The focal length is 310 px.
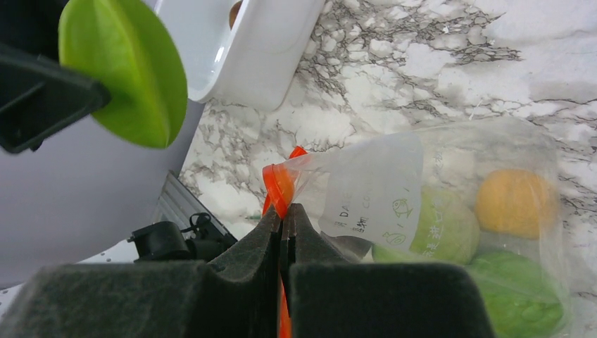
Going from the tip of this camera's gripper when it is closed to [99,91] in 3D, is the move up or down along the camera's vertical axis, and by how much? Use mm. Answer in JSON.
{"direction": "up", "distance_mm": 60}

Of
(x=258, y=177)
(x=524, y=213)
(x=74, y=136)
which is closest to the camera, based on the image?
(x=524, y=213)

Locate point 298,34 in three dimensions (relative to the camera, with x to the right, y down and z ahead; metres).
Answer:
(-0.003, -0.213, 0.473)

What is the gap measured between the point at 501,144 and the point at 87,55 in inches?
13.56

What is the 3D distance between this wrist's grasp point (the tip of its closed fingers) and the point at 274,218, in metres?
0.031

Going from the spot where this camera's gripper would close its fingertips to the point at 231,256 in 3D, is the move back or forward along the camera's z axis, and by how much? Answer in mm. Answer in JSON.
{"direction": "back", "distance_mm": 67}

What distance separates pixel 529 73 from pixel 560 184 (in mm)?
110

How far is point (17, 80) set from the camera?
0.164 metres

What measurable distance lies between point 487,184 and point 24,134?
364 millimetres

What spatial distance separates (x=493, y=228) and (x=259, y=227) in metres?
0.247

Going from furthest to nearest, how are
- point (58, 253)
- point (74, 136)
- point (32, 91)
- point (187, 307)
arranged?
point (58, 253) > point (74, 136) > point (32, 91) > point (187, 307)

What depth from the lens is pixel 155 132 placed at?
195 millimetres

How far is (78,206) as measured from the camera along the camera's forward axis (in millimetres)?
636

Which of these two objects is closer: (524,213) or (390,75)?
(524,213)

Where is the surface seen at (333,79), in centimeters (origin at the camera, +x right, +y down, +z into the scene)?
(4.8, -13.6, 45.4)

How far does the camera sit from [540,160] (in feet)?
0.908

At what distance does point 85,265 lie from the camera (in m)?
0.034

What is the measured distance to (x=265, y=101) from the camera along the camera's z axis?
0.486m

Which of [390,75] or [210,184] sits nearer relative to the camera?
[390,75]

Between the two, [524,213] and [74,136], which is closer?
[524,213]

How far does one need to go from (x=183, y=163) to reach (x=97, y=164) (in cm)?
18.3

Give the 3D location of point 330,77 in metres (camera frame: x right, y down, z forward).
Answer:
(0.045, -0.140, 0.457)

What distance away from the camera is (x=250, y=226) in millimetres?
519

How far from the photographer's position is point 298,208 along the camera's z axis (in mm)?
133

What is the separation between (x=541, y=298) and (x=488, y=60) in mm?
233

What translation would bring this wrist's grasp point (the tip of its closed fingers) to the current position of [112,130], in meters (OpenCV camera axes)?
(-0.112, -0.044, 0.041)

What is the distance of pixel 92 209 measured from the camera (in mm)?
658
